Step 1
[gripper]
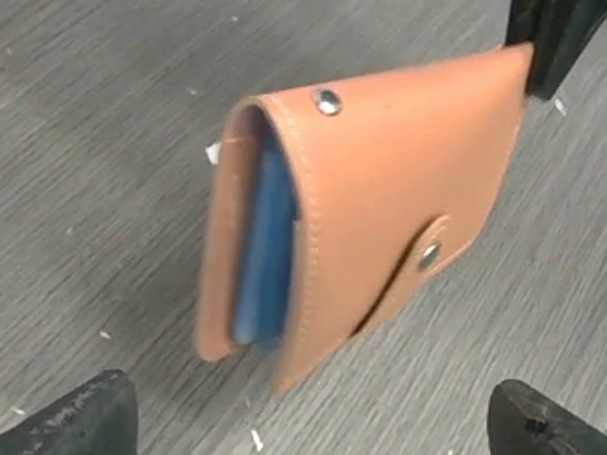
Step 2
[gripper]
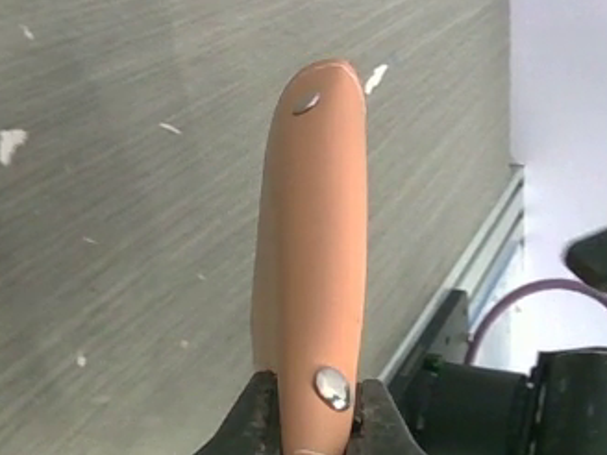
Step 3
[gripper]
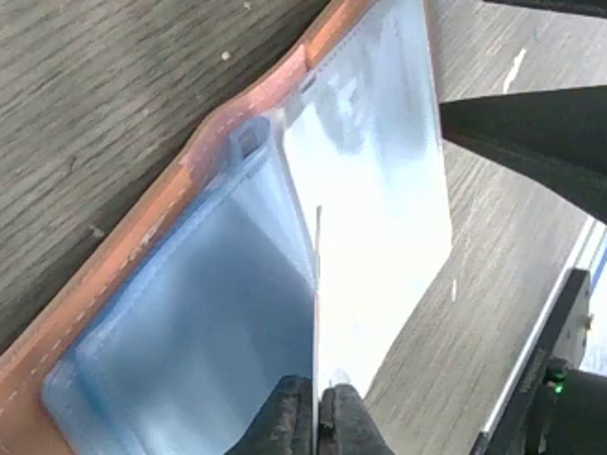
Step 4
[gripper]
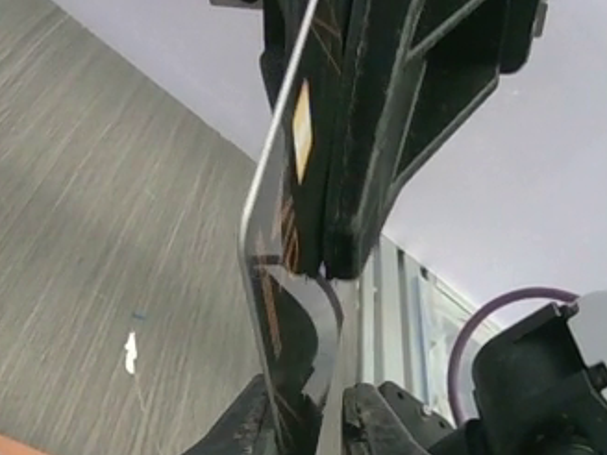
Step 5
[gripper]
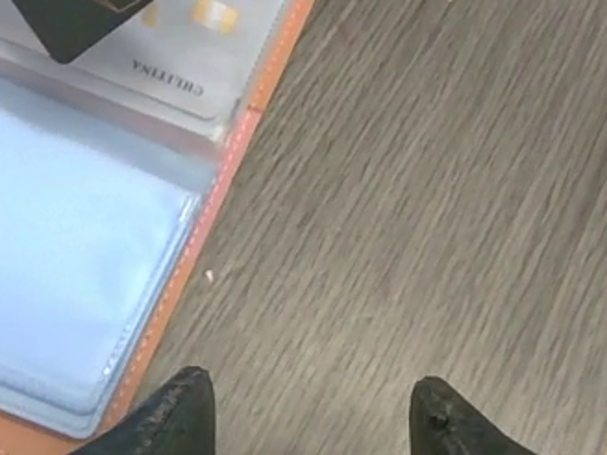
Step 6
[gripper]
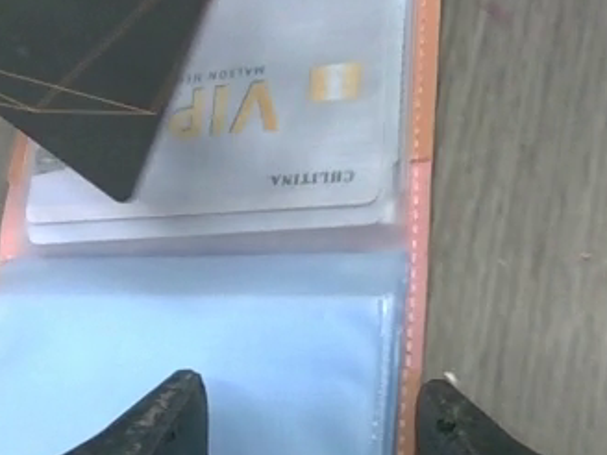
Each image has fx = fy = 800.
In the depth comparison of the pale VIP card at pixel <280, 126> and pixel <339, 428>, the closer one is pixel <339, 428>.
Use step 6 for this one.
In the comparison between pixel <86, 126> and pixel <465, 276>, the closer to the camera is pixel <86, 126>.
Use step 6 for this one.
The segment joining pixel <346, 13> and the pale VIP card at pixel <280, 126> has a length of 28 mm.
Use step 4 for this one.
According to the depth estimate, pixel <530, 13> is 177 mm from the camera.
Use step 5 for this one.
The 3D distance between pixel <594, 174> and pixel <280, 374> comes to 106 mm.
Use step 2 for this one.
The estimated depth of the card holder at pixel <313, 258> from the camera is 132 mm.
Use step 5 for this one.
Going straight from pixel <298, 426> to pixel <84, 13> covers 98 mm.
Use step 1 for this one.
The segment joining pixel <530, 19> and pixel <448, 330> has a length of 124 mm.
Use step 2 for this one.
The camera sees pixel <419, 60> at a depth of 450 mm.
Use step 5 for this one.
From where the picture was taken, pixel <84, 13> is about 161 mm away.
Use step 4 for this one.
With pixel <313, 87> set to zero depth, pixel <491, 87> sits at 58 mm.
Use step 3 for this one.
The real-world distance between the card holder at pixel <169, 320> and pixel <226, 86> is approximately 48 mm.
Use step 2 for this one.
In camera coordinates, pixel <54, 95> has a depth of 207 mm.
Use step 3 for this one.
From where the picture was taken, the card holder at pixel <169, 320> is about 138 mm away.
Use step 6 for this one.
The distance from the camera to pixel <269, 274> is 164 mm.
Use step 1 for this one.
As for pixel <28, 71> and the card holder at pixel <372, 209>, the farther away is pixel <28, 71>.
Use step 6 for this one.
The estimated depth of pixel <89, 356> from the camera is 170 mm.
